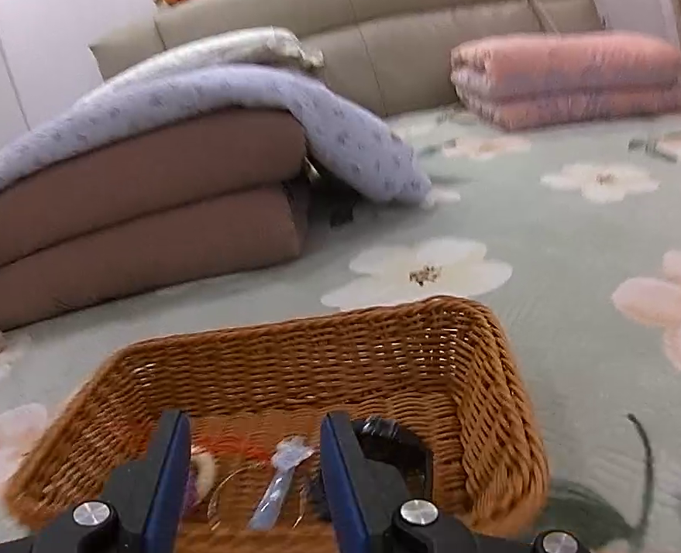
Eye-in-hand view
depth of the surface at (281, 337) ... 33.8 cm.
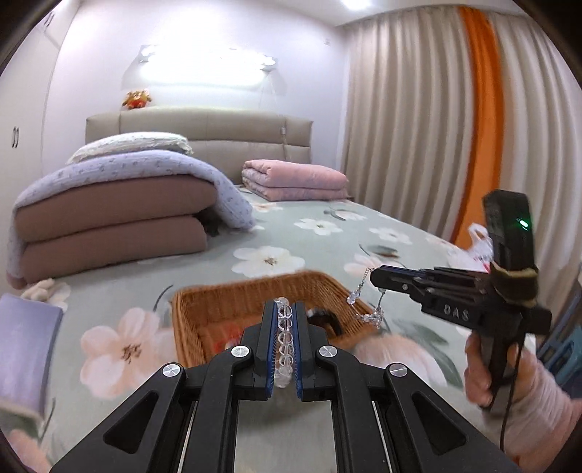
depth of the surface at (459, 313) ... 11.4 cm.
